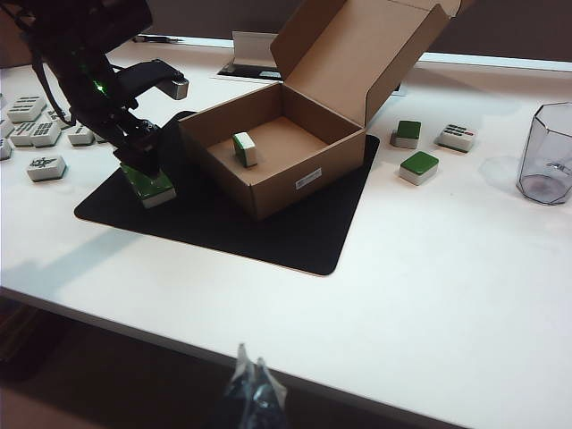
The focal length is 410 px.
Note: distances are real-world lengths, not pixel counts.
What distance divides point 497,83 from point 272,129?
42.1 centimetres

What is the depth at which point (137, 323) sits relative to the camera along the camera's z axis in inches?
16.48

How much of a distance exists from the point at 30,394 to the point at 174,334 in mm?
1025

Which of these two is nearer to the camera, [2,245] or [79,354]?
[2,245]

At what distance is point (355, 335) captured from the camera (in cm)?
39.1

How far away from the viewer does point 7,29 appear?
35.27 inches

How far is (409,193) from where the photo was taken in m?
0.537

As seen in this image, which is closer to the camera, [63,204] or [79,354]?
[63,204]

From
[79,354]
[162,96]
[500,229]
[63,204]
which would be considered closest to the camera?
[500,229]

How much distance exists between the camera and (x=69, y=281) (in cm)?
46.4

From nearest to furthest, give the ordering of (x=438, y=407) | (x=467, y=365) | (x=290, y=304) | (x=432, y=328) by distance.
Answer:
1. (x=438, y=407)
2. (x=467, y=365)
3. (x=432, y=328)
4. (x=290, y=304)

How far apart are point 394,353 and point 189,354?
7.82 inches

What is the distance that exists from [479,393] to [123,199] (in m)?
0.479

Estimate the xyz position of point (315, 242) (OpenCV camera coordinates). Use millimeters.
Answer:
(29, 35, 481)

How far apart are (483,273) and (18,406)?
1.257 m

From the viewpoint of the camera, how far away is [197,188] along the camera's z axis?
1.881 feet

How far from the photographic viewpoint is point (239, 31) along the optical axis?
87.4 centimetres

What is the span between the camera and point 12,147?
0.683 m

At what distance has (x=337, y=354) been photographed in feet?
1.240

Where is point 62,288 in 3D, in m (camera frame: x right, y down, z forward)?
(-0.257, 0.084, 0.458)

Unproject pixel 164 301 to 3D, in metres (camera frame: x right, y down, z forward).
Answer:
(-0.136, 0.094, 0.435)

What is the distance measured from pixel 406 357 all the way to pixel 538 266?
7.37 inches

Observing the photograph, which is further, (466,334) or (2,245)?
(2,245)
